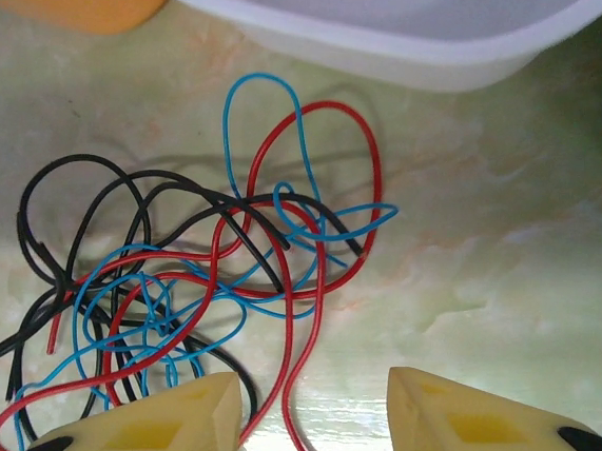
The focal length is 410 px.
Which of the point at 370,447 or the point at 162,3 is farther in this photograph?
the point at 162,3

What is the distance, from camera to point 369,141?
174mm

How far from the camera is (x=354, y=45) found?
11.4 centimetres

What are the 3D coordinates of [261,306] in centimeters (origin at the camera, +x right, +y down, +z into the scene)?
(-1.8, 3.7, 19.0)

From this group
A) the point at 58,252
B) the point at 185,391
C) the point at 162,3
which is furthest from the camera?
the point at 58,252

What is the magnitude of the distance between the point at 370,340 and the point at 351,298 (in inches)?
0.77

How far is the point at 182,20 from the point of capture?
20.3 cm

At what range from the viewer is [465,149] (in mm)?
166

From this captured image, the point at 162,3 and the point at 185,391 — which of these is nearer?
the point at 185,391

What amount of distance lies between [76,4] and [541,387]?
244 mm

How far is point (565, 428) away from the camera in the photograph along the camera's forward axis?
6.3cm

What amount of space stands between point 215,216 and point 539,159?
0.14 meters

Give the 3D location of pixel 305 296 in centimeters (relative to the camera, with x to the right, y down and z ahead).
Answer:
(0.2, 3.1, 17.8)

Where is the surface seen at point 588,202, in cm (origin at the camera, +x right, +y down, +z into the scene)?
(11.0, -0.9, 15.4)

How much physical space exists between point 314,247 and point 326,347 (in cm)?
4.5

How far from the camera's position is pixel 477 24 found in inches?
6.41

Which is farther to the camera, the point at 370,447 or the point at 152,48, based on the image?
the point at 152,48

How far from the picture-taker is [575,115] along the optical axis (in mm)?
155

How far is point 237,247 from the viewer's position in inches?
7.48

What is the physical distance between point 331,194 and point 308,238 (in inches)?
0.87

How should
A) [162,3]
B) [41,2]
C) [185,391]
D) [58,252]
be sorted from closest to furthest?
[185,391] < [41,2] < [162,3] < [58,252]

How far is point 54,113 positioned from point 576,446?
25.9 centimetres

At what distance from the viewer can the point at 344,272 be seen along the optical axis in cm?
17.9
